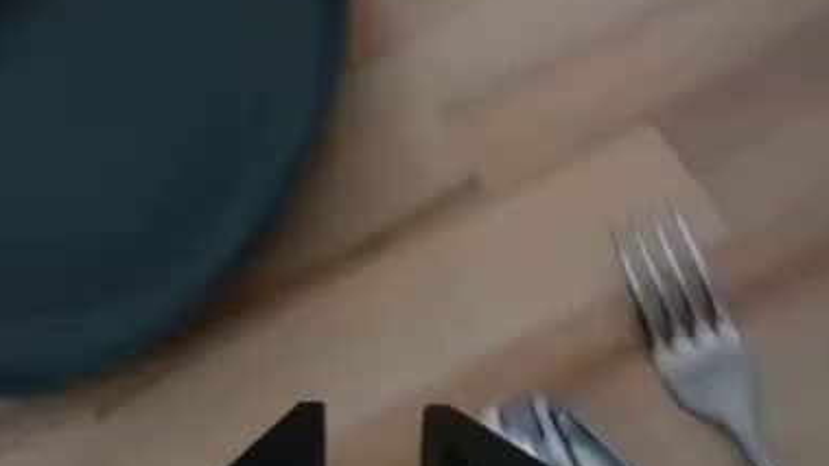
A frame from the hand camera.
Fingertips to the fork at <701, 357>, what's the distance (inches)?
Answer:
4.6
